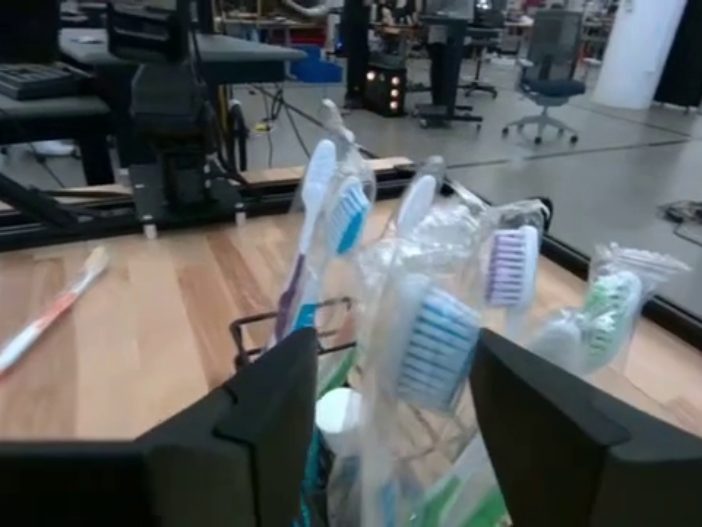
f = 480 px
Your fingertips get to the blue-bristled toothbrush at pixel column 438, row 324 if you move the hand 9 mm to the right, 8 mm up and 6 mm back.
